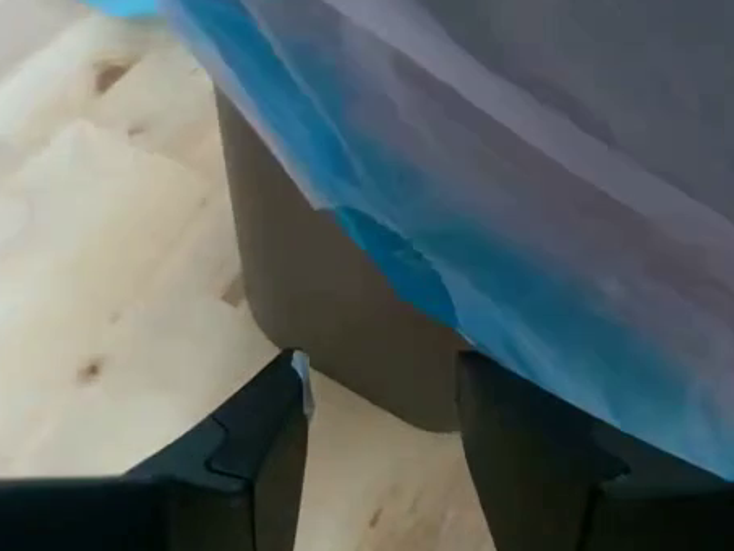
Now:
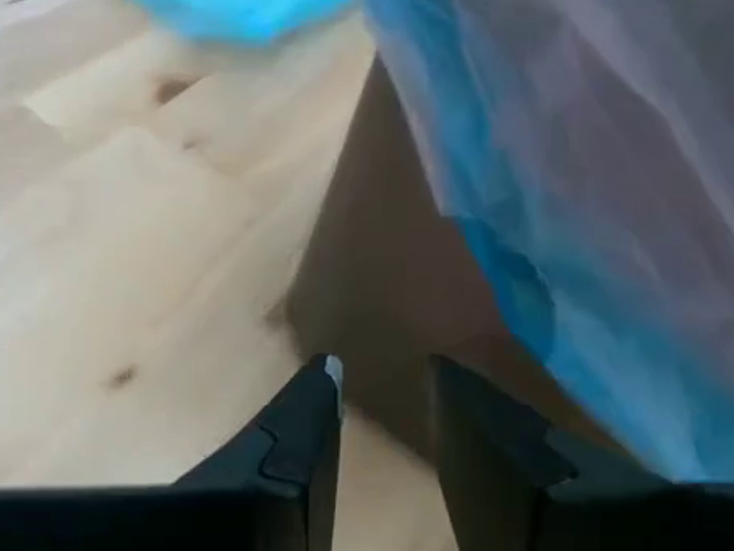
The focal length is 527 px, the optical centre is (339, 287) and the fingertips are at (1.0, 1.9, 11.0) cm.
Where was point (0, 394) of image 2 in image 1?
out of view
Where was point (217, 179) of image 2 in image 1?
[165, 162]
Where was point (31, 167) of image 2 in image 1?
out of view
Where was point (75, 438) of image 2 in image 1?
[57, 429]
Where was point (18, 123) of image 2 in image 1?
out of view
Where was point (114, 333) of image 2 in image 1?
[83, 327]
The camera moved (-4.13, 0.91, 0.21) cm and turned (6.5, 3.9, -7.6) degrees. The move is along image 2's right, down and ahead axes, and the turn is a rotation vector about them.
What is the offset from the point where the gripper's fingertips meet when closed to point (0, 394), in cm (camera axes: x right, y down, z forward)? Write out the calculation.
Match in image 1: out of view, so can't triangulate
Depth ≈ 20.3 cm
Right of the camera ≈ -13.2 cm
Down from the camera ≈ 4.2 cm
Offset = (right, down, depth) - fingertips = (-13.2, 4.2, 20.3) - (1.0, 1.9, 11.0) = (-14.2, 2.3, 9.3) cm
Between the fingers? no
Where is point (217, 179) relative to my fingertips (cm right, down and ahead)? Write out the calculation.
Match in image 1: (165, 162)
Lens distortion: small
Corrected for the turn = (165, 162) rotated by (-6.5, -3.9, 7.6) degrees = (143, 197)
Shift in x = 143 - 217 = -74 px
Pixels from centre = 143 - 339 = -196 px
Depth = (focal length · move right - pixels from centre · move ahead) / shift = (527 · (-4.13) - (-196) · 0.21) / (-74) = (-2176.51 - (-41.16)) / (-74) = -2135.35 / (-74) = 28.9 cm
Right of the camera = (x - centre x) · depth / focal length = (217 - 339) · 28.9 / 527 = -6.7 cm
Down from the camera = (y - centre y) · depth / focal length = (179 - 287) · 28.9 / 527 = -5.9 cm
Offset = (right, down, depth) - fingertips = (-6.7, -5.9, 28.9) - (1.0, 1.9, 11.0) = (-7.7, -7.8, 17.9) cm
Between the fingers? no
